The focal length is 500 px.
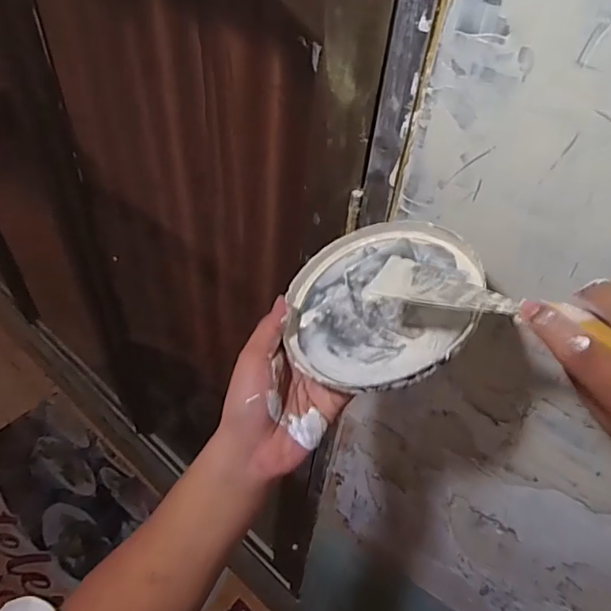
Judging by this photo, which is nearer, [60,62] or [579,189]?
[579,189]

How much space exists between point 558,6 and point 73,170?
0.925 m

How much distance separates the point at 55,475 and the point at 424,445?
1.797 meters

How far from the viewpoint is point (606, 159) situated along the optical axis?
33.1 centimetres

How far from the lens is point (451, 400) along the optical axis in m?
0.562

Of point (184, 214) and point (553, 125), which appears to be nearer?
point (553, 125)

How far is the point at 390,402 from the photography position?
63.5cm

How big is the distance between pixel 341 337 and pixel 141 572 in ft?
0.753

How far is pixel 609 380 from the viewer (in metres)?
0.257

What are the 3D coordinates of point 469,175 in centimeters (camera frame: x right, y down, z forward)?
(13.3, -10.6, 40.6)

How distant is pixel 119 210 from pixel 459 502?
932 mm

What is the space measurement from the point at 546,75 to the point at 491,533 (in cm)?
55.7

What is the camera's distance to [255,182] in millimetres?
923

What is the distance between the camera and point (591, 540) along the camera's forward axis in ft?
1.734

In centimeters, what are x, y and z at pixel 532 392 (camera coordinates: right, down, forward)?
(21.5, 8.2, 47.4)

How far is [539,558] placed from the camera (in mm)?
597

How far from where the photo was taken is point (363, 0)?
1.304ft

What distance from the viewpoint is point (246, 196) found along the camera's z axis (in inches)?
38.31

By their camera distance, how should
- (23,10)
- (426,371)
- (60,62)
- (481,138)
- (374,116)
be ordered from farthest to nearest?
(60,62) → (23,10) → (374,116) → (481,138) → (426,371)

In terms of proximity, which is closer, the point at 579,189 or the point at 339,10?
the point at 579,189

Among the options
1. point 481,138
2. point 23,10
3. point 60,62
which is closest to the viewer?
point 481,138

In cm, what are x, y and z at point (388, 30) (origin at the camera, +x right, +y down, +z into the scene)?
(6.5, -21.6, 39.4)

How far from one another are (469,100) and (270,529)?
1303mm
